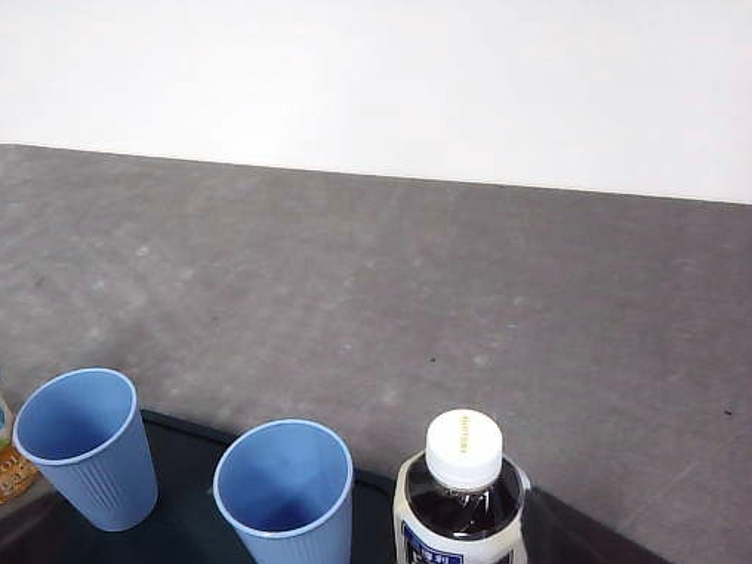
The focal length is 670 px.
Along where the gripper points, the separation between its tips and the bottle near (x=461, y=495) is 13.7 centimeters.
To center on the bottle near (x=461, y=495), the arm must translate right.
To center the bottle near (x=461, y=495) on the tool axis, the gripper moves 7.0 centimeters right and 8.6 centimeters down.
